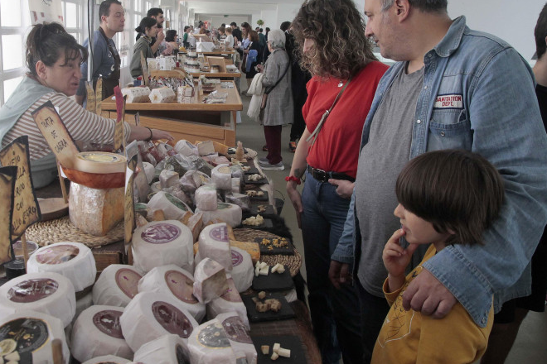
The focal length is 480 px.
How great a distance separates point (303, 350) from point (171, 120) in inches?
114

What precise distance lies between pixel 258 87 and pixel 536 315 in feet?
12.9

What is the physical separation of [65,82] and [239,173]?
2.70 ft

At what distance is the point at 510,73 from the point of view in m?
1.11

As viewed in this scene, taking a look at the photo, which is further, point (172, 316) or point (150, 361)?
point (172, 316)

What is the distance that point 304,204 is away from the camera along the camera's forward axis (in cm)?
204

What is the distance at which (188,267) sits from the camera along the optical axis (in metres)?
1.22

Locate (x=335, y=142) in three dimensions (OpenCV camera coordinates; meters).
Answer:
(0.23, -0.15, 1.84)

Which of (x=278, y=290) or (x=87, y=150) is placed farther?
(x=87, y=150)

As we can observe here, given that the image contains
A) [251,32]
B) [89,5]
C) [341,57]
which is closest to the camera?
[341,57]

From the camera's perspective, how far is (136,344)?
89 centimetres

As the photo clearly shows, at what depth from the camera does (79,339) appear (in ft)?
2.96

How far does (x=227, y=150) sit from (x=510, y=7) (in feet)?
21.7

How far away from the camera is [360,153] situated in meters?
1.56

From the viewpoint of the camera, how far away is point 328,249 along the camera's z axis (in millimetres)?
2009

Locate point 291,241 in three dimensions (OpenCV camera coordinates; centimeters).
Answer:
(6, 21, 176)

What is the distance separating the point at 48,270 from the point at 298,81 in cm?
486

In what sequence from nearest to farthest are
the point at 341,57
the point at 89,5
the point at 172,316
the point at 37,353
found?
the point at 37,353, the point at 172,316, the point at 341,57, the point at 89,5

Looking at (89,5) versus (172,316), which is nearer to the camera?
(172,316)

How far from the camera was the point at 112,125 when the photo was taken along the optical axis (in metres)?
1.90

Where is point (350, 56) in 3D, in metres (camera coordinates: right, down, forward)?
(0.29, -0.48, 1.83)

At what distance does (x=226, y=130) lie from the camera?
3.76 m

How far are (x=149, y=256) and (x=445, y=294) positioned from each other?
0.68 m
